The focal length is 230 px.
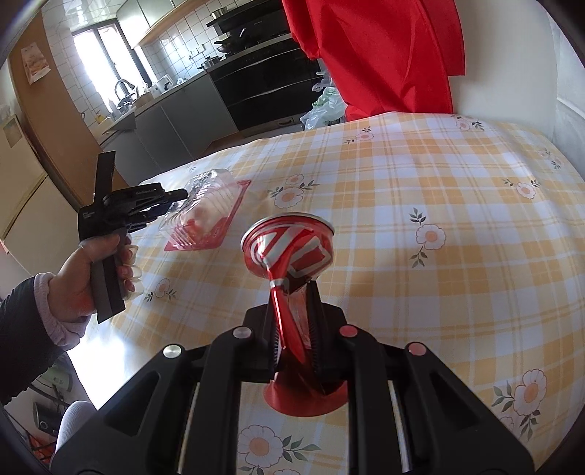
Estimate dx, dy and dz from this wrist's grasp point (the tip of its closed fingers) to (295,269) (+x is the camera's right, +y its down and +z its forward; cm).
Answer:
(0.0, -1.9, -2.0)

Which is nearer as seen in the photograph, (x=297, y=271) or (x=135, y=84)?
(x=297, y=271)

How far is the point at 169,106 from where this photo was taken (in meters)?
1.469

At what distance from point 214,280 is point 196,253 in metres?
0.064

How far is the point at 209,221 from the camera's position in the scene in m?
0.291

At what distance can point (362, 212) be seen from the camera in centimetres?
23.0

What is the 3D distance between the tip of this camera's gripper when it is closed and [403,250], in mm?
114

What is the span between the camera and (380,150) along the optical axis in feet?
0.968

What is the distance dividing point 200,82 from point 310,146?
1.867 m

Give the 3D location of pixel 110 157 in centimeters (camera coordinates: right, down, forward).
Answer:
(-24.7, -10.3, 21.6)

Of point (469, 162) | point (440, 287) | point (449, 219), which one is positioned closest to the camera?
point (440, 287)

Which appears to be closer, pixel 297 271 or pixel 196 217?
pixel 297 271

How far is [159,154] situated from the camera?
143.0 centimetres

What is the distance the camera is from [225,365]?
2.34 inches

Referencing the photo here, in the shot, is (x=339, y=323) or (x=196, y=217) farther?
(x=196, y=217)

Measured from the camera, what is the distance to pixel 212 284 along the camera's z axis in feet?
0.767

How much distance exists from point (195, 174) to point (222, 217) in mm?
247

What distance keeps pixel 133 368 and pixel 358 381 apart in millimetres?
278

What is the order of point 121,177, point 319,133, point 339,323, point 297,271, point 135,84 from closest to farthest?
point 339,323 → point 297,271 → point 319,133 → point 121,177 → point 135,84

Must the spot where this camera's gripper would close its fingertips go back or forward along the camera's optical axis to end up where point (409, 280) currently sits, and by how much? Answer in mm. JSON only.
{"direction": "forward", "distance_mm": 35}

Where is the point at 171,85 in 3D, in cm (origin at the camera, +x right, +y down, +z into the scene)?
(-124.3, -151.8, 167.3)

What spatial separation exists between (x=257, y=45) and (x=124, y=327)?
1.877 metres

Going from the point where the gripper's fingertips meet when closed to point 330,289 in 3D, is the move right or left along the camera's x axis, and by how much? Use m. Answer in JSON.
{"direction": "right", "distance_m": 0.031}

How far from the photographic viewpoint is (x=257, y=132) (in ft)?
6.223

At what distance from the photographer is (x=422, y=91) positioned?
282mm

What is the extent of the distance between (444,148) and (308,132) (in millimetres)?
259

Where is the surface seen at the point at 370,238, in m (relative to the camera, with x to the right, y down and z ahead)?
(0.073, 0.004, 0.205)
